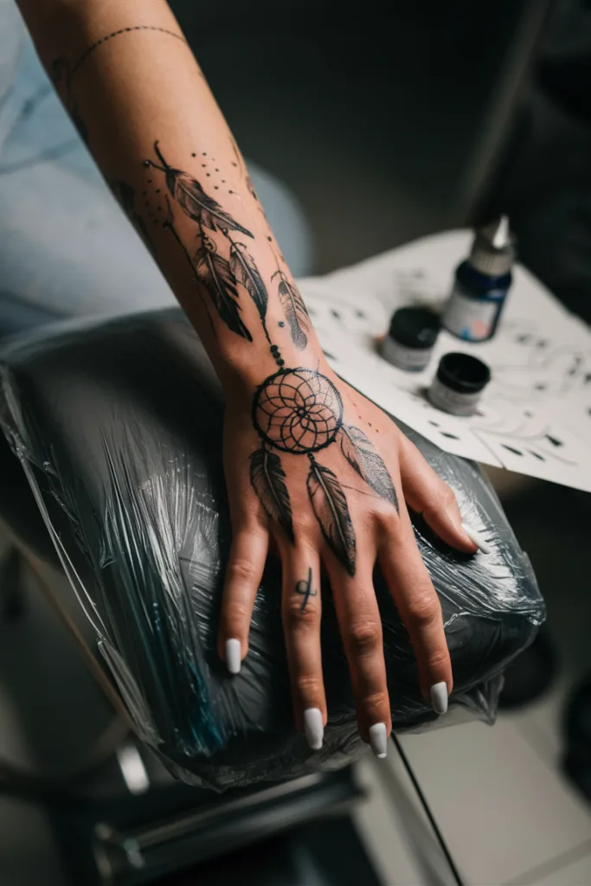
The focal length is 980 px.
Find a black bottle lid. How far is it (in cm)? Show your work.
Pixel: (463, 373)
Endpoints: (439, 365), (489, 380)
Size in the image = sqrt((489 - 439)^2 + (380 - 365)^2) = 52 px
Physical size ≈ 3.5 cm
Depth = focal length * physical size / size in the image = 980 * 3.5 / 52 = 66.0 cm
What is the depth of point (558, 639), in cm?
66.3
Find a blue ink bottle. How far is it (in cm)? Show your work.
Pixel: (481, 285)
Endpoints: (464, 339), (504, 215)
Size in the image = sqrt((504 - 464)^2 + (339 - 215)^2) = 130 px
Physical size ≈ 9.8 cm
Depth = focal length * physical size / size in the image = 980 * 9.8 / 130 = 73.9 cm
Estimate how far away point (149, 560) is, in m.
0.52
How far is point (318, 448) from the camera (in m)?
0.55
